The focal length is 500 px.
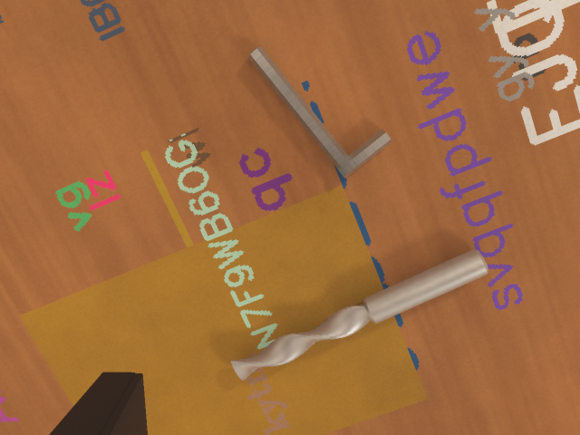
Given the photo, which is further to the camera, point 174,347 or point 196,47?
point 174,347

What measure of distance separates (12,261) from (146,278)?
0.04m

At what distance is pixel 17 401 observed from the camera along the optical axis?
158mm

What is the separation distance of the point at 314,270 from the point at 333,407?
0.152 feet

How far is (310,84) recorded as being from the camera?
0.434 feet

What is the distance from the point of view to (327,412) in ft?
0.52

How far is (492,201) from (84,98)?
0.12m

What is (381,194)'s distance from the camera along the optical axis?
13.9 cm

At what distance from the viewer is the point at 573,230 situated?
141mm

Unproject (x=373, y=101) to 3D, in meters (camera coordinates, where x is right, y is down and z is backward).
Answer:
(0.022, -0.031, -0.133)

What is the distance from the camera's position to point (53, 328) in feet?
0.50

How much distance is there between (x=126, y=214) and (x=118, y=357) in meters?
0.05

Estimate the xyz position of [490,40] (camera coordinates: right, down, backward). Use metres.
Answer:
(0.052, -0.046, -0.129)

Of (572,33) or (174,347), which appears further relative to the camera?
(174,347)

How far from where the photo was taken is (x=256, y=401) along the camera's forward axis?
0.16 metres

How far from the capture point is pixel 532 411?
156mm
